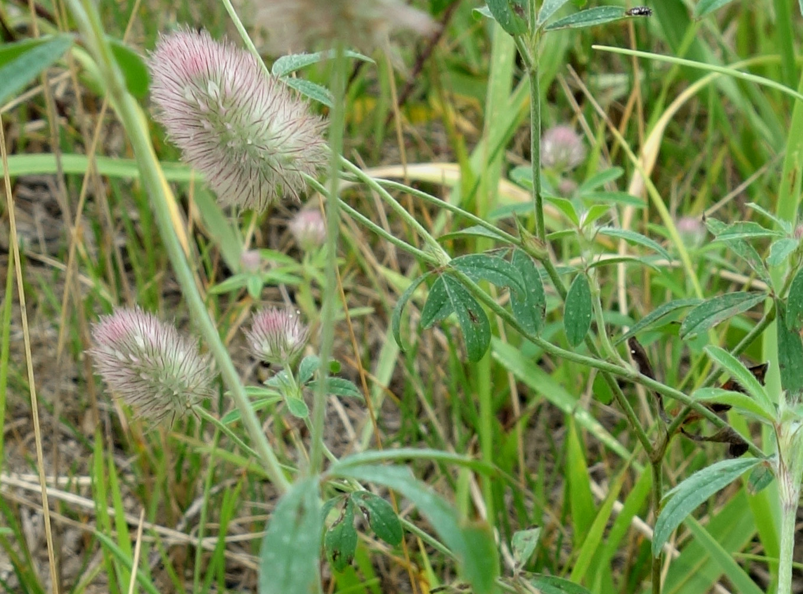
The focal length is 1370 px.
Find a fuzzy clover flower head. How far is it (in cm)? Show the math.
Pixel: (233, 120)
Endpoints: (158, 42), (303, 190)
Apparent size = sqrt((303 - 158)**2 + (190 - 42)**2) = 207 px
Physical size ~ 2.2 cm
Depth = focal length * physical size / apparent size = 1370 * 2.2 / 207 = 14.6 cm
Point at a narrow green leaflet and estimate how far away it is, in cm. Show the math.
Pixel: (696, 495)
Endpoints: (652, 542), (760, 458)
Apparent size = sqrt((760 - 652)**2 + (542 - 458)**2) = 137 px
Physical size ~ 1.5 cm
Depth = focal length * physical size / apparent size = 1370 * 1.5 / 137 = 15.0 cm
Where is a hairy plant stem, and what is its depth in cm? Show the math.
Pixel: (332, 259)
Endpoints: (312, 474), (341, 44)
Apparent size = sqrt((341 - 312)**2 + (474 - 44)**2) = 431 px
Physical size ~ 3.6 cm
Depth = focal length * physical size / apparent size = 1370 * 3.6 / 431 = 11.4 cm
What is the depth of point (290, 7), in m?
0.11
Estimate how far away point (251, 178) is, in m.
0.15
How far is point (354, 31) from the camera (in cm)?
10.9
